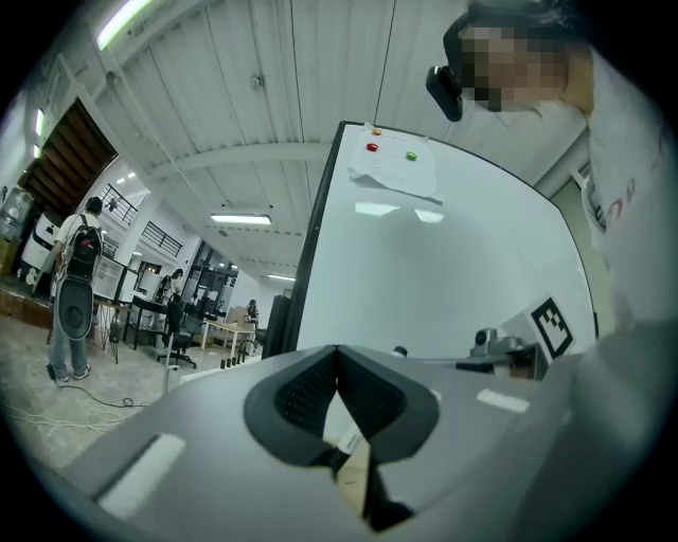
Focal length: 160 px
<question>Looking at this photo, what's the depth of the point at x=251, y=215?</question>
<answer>83.3in</answer>
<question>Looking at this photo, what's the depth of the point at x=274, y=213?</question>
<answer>91.9in</answer>
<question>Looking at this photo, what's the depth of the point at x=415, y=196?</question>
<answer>10.8in</answer>
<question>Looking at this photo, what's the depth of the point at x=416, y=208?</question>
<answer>10.4in</answer>
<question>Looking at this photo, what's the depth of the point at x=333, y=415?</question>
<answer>6.0in</answer>
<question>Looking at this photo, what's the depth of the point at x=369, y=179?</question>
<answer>11.2in</answer>
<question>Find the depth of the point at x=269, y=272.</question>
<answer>139.8in</answer>
